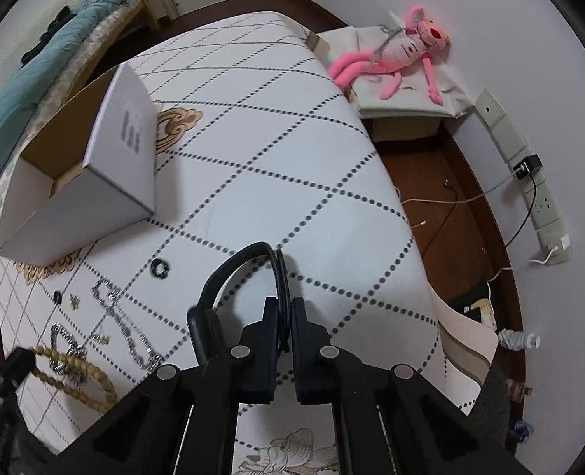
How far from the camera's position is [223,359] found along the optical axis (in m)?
0.068

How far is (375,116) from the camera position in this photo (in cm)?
48.1

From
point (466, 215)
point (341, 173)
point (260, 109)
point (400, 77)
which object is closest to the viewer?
point (341, 173)

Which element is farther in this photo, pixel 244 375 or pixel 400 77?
pixel 400 77

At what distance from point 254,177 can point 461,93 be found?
2.103 feet

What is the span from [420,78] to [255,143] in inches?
25.06

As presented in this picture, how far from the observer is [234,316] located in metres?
0.130

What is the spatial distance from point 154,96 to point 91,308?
21.8 cm

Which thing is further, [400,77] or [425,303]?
[400,77]

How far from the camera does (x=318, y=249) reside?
0.137m

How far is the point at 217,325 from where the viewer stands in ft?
0.368

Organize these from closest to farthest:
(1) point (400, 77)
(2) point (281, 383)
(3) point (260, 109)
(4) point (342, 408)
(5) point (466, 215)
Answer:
(4) point (342, 408) < (2) point (281, 383) < (3) point (260, 109) < (1) point (400, 77) < (5) point (466, 215)

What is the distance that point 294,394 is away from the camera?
0.377 ft

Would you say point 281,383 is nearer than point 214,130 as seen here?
Yes

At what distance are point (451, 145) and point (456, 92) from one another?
0.180 m

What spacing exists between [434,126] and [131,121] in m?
0.694

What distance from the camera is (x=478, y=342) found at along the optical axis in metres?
0.155

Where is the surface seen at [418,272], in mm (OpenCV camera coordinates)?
(76, 20, 129)

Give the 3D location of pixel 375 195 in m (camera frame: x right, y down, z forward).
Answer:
(0.052, -0.027, 0.143)

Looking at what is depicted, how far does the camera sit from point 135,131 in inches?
5.31

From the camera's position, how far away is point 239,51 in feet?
0.668

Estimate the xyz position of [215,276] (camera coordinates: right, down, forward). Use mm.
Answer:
(-42, 21, 125)

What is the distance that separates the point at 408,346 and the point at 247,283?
10.2 centimetres
